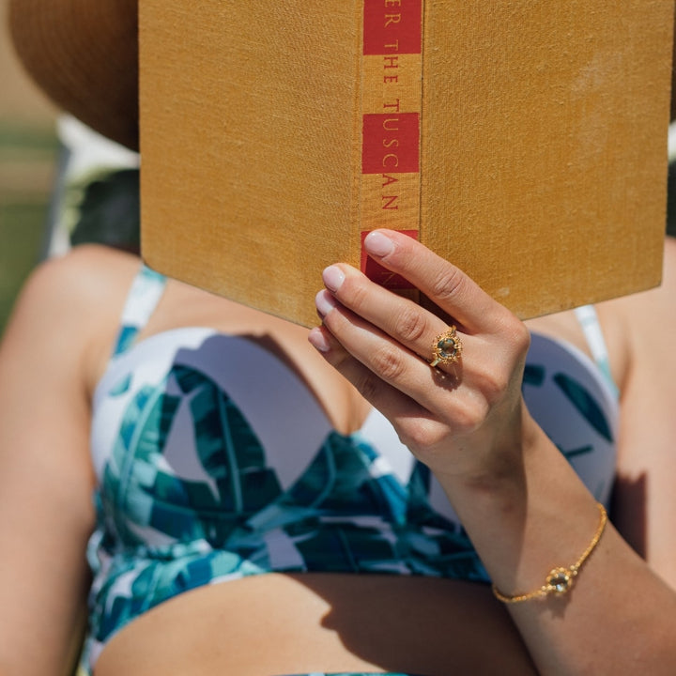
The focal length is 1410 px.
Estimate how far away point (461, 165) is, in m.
0.619
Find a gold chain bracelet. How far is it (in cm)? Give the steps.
Position in the image: (559, 575)
Edges: (502, 602), (606, 522)
Span in the image = √((606 - 502)² + (602 - 522)²) = 131 px
Real span ≈ 6.5 cm
Depth = focal length · real span / span in the image = 1410 · 6.5 / 131 = 70.0 cm
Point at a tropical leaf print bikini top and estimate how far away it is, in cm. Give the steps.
Position in the image: (279, 470)
Edges: (99, 482), (613, 444)
Span in the image = √((613 - 99)² + (482 - 444)²) = 515 px
Real span ≈ 28.5 cm
Depth = focal length · real span / span in the image = 1410 · 28.5 / 515 = 78.0 cm
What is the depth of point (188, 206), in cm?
68.4
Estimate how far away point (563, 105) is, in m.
0.639
